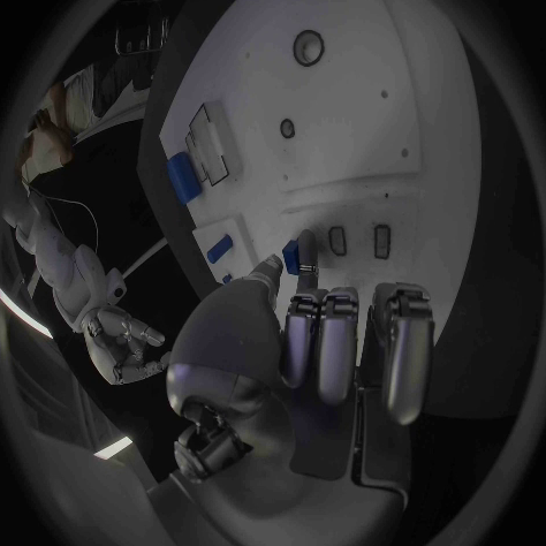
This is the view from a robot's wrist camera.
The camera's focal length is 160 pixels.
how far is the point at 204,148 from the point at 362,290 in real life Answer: Roughly 21.1 cm in a straight line.
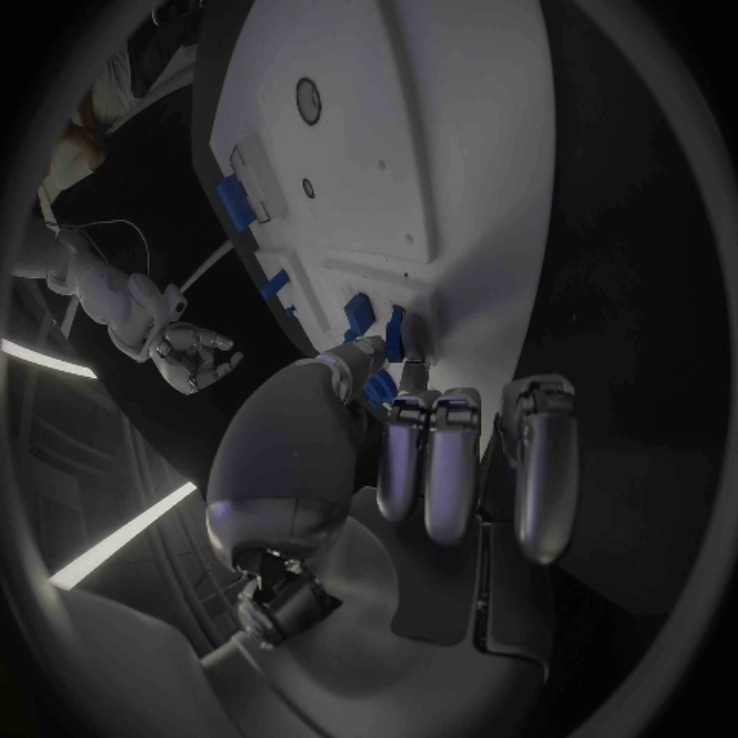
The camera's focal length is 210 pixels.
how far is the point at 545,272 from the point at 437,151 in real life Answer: Roughly 5.8 cm in a straight line.
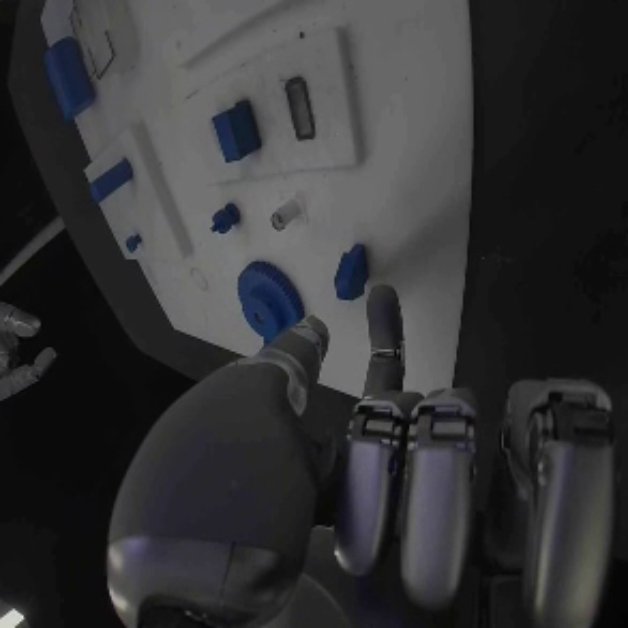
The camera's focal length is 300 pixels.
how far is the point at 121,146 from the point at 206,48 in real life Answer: Roughly 13.8 cm in a straight line.
